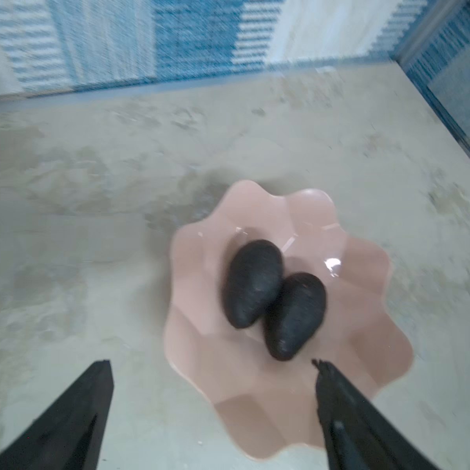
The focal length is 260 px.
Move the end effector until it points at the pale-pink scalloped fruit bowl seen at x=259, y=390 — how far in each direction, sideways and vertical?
I'd say 48 mm right and 162 mm down.

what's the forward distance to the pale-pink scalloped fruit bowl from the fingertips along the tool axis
About 102 mm along the axis.

